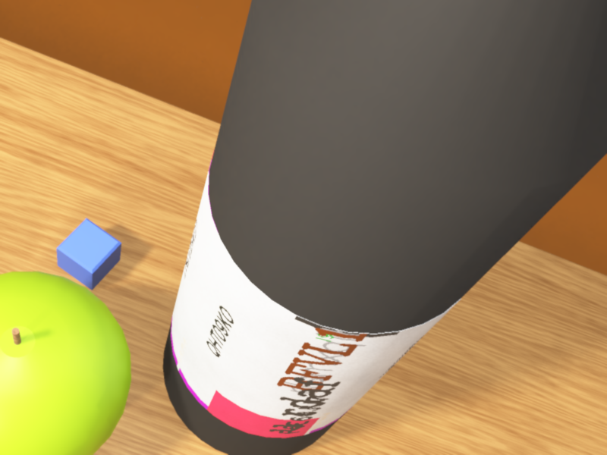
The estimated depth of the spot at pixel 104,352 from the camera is twelve inches.
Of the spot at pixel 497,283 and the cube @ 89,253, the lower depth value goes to the cube @ 89,253.
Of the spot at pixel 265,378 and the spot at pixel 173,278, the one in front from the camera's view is the spot at pixel 265,378.
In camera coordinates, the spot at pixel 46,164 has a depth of sixteen inches.
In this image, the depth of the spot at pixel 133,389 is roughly fourteen inches.
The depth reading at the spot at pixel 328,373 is ten inches.
